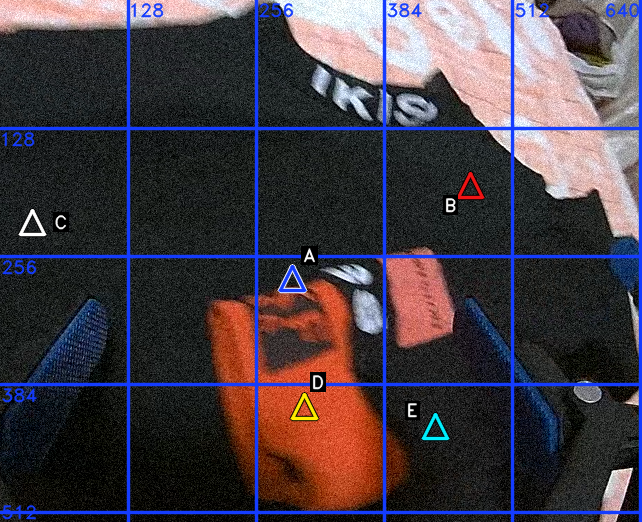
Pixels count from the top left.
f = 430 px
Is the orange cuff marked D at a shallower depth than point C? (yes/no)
no
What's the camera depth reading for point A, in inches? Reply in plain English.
6.3 inches from the camera.
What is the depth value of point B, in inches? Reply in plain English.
It's about 9.8 inches away.
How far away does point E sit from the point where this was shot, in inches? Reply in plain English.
It's roughly 6.8 inches from the lens.
